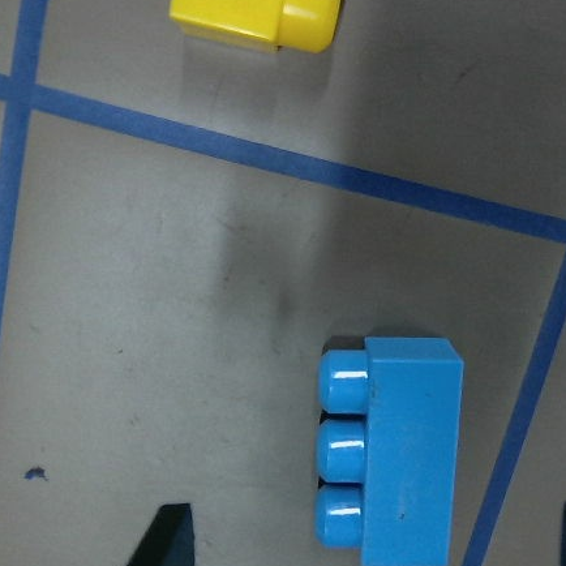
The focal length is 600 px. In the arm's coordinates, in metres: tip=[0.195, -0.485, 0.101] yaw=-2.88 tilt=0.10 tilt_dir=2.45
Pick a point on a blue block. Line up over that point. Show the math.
Blue block: pixel (389, 470)
Spot straight below the gripper: (354, 397)
Gap right in the image: about 0.014 m
Gap up in the image: about -0.032 m
Image right, in the arm's axes = (cos(yaw), sin(yaw)) = (cos(-2.88), sin(-2.88)) = (-0.966, -0.259)
Image up, in the arm's axes = (-sin(yaw), cos(yaw)) = (0.259, -0.966)
Move = gap right * image right + gap up * image up = 0.014 * (-0.966, -0.259) + (-0.032) * (0.259, -0.966) = (-0.022, 0.027) m
Target = tip + move = (0.195, -0.485) + (-0.022, 0.027) = (0.173, -0.458) m
Length of the move = sqrt((-0.022)^2 + 0.027^2) = 0.035 m
Lined up to begin with (within 0.02 m)? 0.035 >= 0.02, so no
